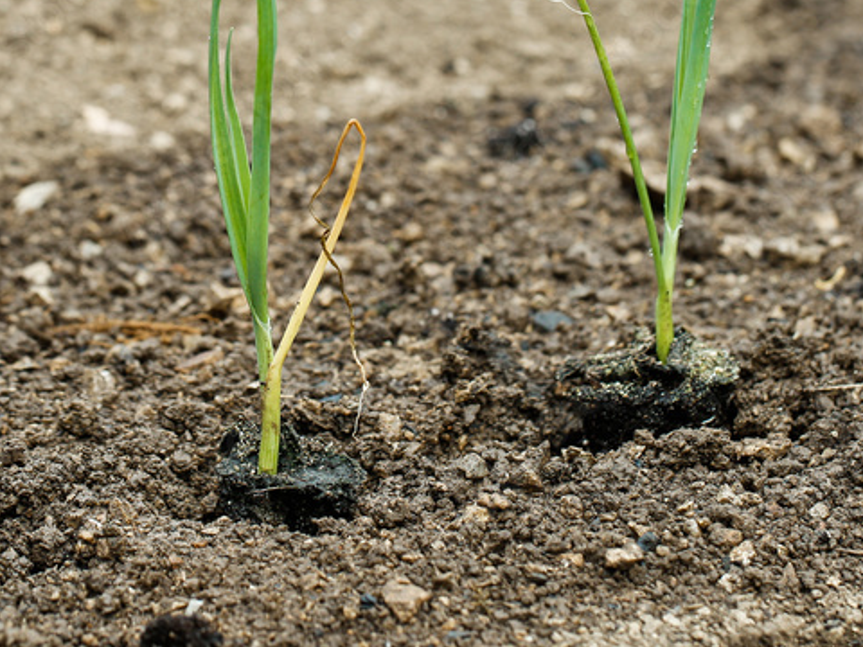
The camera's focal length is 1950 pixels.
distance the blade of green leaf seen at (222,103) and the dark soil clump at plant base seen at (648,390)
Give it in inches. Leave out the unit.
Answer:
5.1
